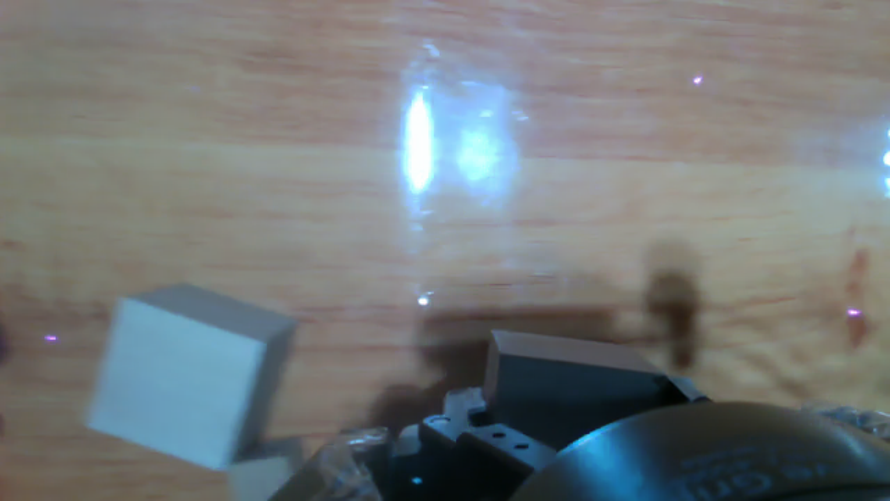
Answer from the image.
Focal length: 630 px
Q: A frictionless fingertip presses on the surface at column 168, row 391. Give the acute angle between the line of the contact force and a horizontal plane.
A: 90 degrees
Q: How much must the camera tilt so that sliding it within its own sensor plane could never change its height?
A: 2 degrees
